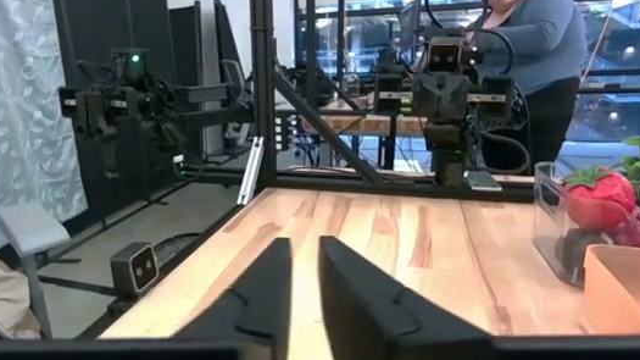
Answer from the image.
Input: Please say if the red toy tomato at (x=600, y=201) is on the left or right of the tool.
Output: In the photo, the red toy tomato at (x=600, y=201) is found to the right of the gripper.
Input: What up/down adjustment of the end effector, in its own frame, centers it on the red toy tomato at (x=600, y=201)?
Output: The TCP, moving up or down in gripper coordinates to center on the red toy tomato at (x=600, y=201), needs to go 9.7 centimeters down.
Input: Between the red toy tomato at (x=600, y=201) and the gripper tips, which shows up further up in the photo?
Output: The red toy tomato at (x=600, y=201) is further up in the photo.
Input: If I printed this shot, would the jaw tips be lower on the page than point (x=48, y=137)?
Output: Yes.
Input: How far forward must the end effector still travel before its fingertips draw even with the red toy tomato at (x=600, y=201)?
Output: Along the tool axis, the red toy tomato at (x=600, y=201) sits beyond the tool tip by 28.0 centimeters.
